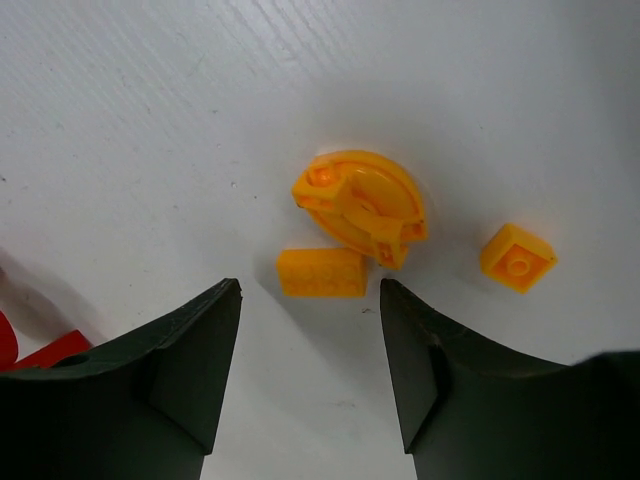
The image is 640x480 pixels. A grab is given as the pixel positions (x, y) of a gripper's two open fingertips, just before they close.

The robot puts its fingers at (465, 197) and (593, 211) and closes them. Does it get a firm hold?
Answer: No

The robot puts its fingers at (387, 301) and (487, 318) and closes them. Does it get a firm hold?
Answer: No

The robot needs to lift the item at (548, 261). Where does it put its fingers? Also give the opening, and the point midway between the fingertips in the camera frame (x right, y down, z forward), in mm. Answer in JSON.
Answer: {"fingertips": [[461, 225], [564, 278]], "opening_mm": 39, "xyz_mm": [62, 2, 128]}

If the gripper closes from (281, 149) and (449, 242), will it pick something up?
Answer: Yes

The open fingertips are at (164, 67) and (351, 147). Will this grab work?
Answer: No

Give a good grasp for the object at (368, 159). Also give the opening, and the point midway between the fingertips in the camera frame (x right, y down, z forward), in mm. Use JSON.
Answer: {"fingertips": [[272, 172], [443, 250]], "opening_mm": 63, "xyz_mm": [12, -12, 131]}

